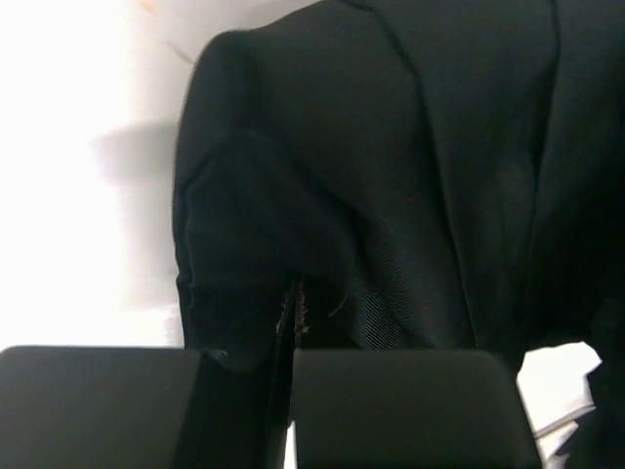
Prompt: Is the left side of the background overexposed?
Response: Yes, it's very bright

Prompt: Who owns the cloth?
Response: I can't tell who owns the cloth from the photo.

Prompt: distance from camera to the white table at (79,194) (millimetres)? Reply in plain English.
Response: The distance between the camera and the white table at (79,194) comes out to 102 mm.

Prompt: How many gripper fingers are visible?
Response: Two

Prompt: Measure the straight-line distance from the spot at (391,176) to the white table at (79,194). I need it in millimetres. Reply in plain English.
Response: The spot at (391,176) and the white table at (79,194) sit about 93 mm from each other.

